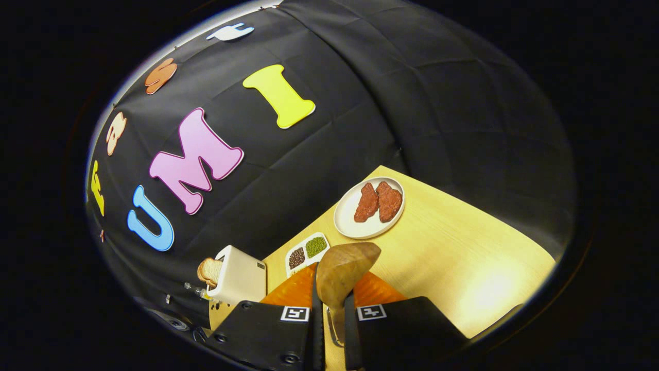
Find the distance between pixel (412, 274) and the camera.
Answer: 239 mm.
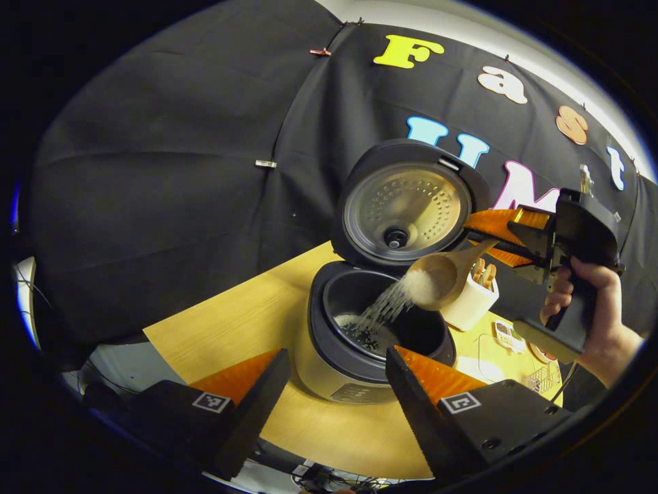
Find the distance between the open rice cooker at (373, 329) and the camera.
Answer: 384 mm.
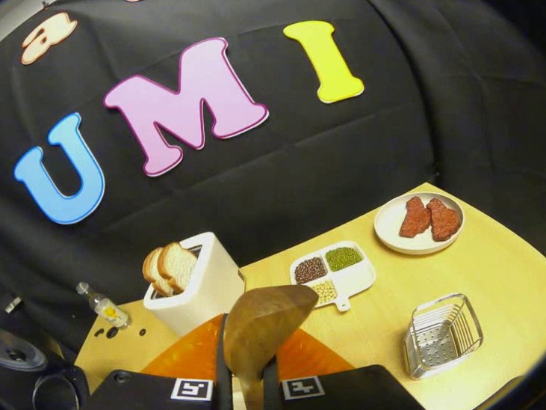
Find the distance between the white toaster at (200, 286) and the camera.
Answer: 341 mm.
